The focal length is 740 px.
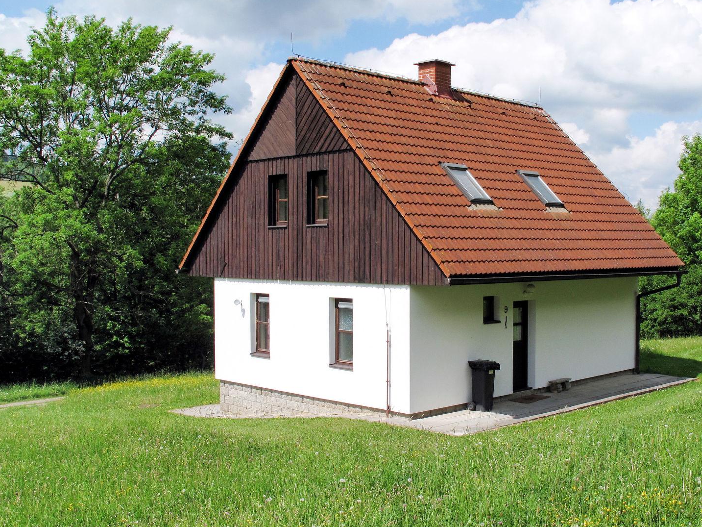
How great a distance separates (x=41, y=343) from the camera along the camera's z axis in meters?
32.2

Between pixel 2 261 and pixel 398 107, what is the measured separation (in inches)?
834

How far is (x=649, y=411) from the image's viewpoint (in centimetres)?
1295

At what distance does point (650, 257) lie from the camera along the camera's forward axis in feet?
58.6

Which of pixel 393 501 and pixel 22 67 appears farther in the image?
pixel 22 67

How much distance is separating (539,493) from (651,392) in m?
10.8

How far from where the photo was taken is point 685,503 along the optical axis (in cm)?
657

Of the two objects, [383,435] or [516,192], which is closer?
[383,435]

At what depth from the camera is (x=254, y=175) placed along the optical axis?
17.6m

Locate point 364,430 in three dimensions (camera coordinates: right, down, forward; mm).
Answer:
(233, 2825, 12642)

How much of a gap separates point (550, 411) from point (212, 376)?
16.1 meters

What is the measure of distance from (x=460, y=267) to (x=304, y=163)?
476 cm

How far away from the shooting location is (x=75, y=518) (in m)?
6.99

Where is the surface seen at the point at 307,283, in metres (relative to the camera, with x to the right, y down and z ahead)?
(-0.93, 0.42, 16.15)

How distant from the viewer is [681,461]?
755 centimetres

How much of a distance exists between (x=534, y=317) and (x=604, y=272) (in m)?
1.90

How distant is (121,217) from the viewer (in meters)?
29.9

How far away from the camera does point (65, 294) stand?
102 feet

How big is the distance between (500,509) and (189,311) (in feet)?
88.3

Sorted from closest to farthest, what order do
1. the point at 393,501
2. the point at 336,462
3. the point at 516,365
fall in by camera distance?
1. the point at 393,501
2. the point at 336,462
3. the point at 516,365

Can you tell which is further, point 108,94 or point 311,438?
point 108,94

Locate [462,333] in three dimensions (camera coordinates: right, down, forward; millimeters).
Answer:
(2175, 1366, 14416)

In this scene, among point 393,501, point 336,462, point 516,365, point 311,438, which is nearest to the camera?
point 393,501
